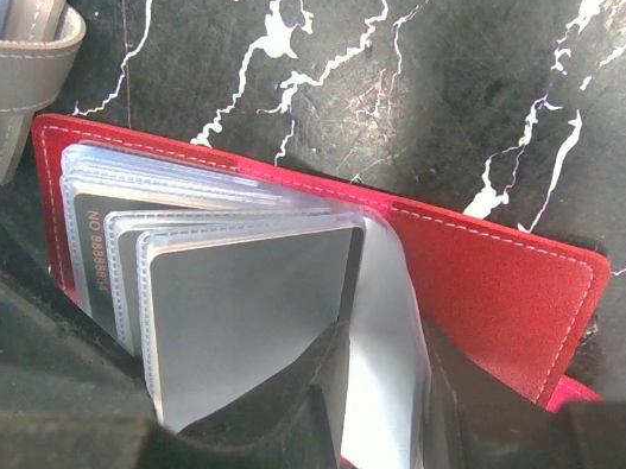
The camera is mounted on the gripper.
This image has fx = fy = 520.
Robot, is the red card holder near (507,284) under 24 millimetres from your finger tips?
No.
